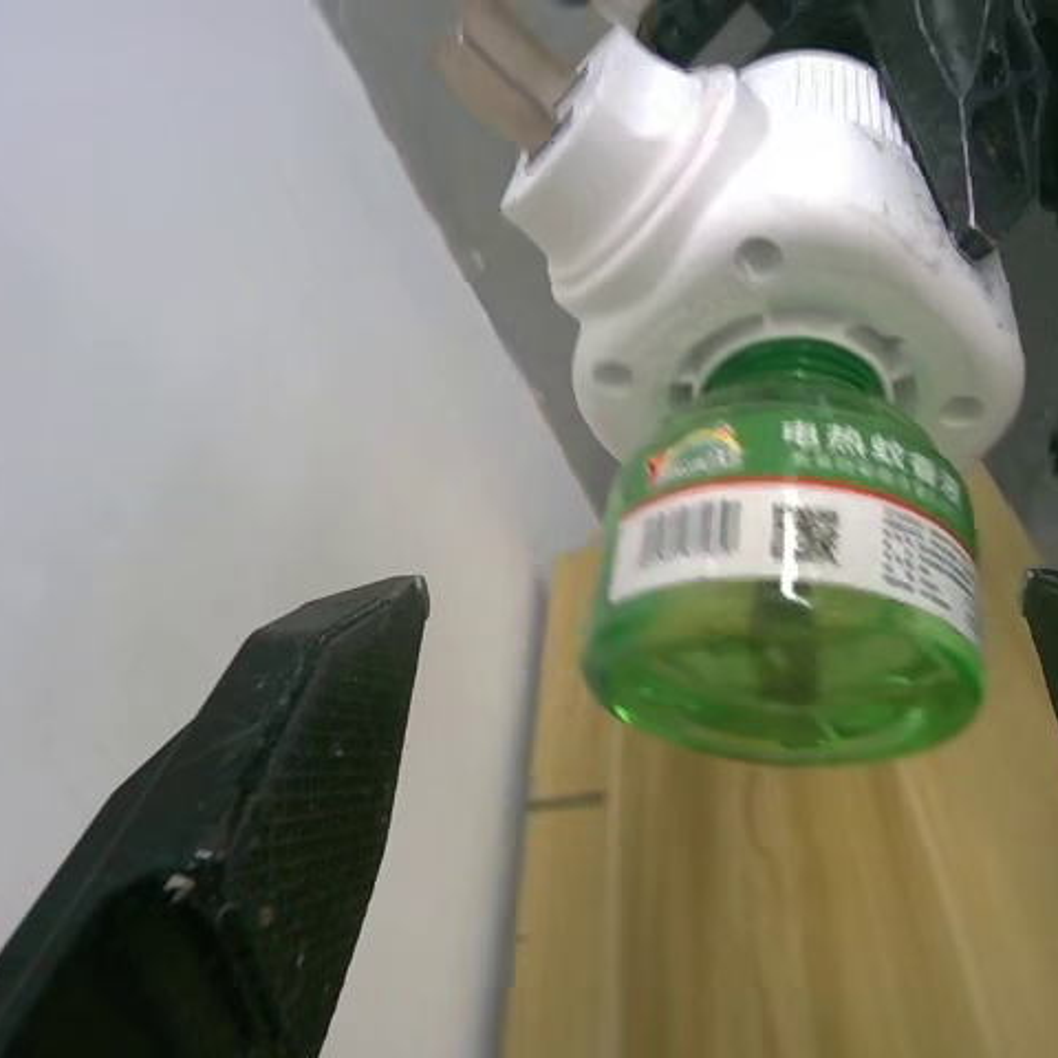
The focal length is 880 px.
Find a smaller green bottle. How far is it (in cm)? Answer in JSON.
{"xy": [856, 627], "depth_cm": 8.5}
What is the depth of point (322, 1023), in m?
0.071
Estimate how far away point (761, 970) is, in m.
0.374
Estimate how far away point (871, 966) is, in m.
0.357
